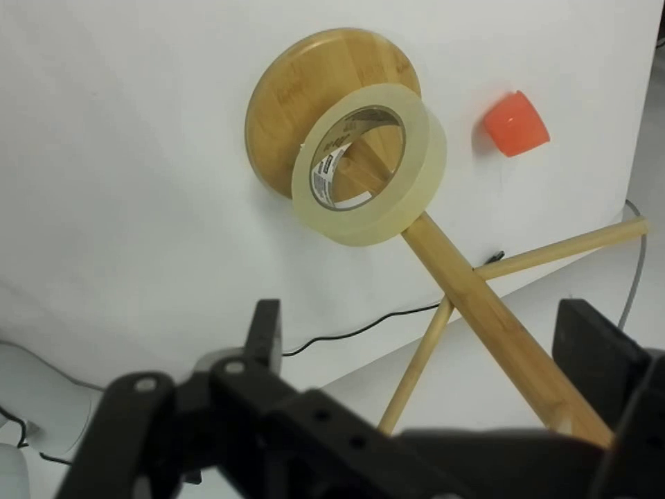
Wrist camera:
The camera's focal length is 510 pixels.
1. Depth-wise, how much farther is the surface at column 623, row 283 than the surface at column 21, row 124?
About 0.435 m further away.
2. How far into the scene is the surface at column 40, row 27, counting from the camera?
The camera is 0.329 m from the surface at column 40, row 27.
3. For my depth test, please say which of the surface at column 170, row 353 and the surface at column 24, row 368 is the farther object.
The surface at column 170, row 353 is further away.
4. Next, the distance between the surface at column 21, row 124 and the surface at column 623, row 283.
I get 0.814 m.
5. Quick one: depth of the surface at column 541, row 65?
0.496 m, roughly.
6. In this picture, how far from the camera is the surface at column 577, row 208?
0.661 m.
